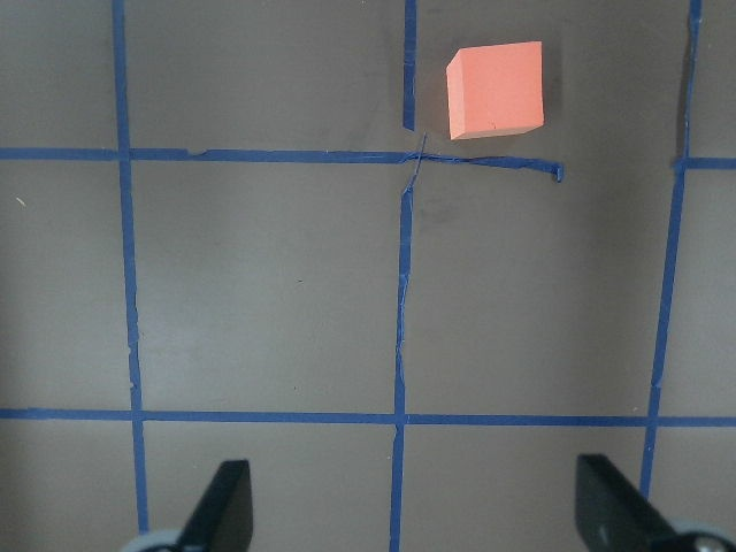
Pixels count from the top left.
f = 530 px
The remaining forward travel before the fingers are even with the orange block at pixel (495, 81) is 25 centimetres.
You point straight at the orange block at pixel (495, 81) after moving 8 centimetres right and 18 centimetres up.
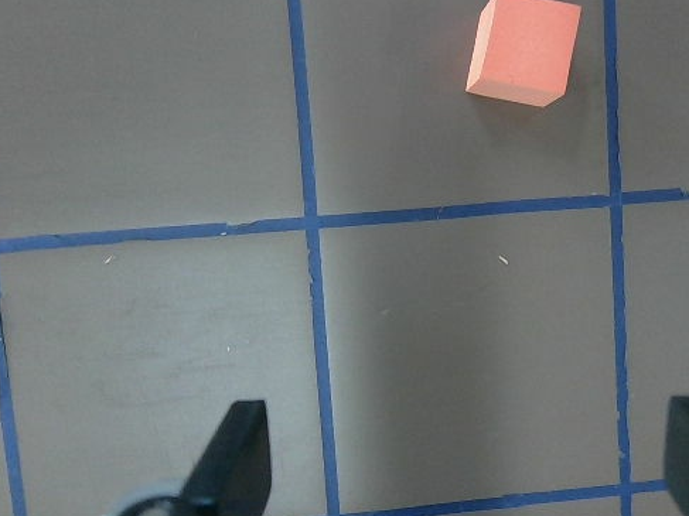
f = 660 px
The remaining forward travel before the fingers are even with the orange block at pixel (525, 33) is 32 centimetres.
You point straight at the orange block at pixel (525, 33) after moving 5 centimetres right and 12 centimetres up.
